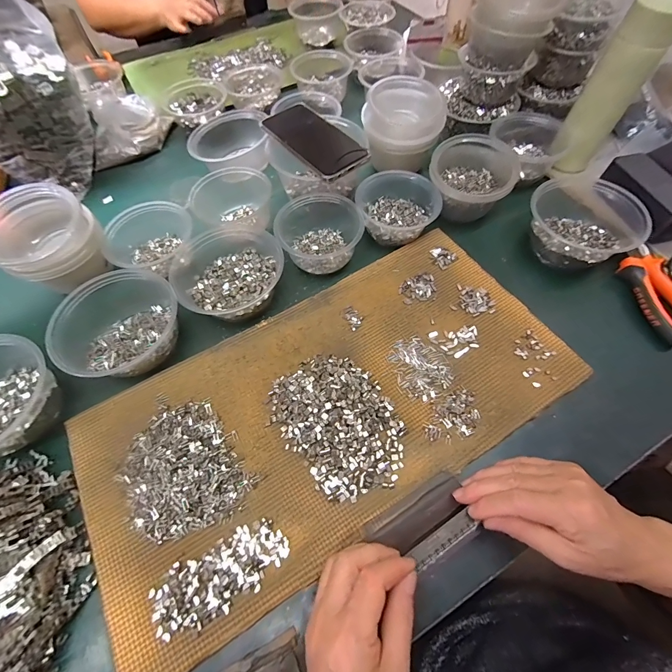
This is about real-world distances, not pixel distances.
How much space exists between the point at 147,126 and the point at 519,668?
0.849 m

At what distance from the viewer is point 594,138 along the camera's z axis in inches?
19.72

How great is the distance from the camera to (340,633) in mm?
216

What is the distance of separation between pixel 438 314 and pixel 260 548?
1.038 ft

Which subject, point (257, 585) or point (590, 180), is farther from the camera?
point (590, 180)

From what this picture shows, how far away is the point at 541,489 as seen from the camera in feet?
0.860

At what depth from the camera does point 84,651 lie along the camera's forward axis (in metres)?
0.277

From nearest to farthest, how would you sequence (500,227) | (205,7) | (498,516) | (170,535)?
(498,516) → (170,535) → (500,227) → (205,7)

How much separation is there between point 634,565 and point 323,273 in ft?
1.323

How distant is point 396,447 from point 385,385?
68mm

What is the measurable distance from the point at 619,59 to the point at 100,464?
2.509 ft

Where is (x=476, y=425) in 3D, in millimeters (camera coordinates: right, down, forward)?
(147, 94, 348)

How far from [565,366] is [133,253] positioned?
1.861 ft

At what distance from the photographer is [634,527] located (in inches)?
10.00

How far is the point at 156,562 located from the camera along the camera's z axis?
297 mm

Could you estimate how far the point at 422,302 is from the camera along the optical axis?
42.7cm

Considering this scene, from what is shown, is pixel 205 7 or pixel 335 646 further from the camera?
pixel 205 7

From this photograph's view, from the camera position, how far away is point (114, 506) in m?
0.322

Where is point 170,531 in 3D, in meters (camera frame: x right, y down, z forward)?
(-0.152, 0.180, 0.306)

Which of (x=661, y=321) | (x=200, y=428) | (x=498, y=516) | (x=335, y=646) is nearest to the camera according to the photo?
(x=335, y=646)

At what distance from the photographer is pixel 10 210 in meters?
0.393

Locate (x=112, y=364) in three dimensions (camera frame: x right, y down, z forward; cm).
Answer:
(-24.6, 3.1, 36.7)

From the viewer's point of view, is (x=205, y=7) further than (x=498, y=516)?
Yes
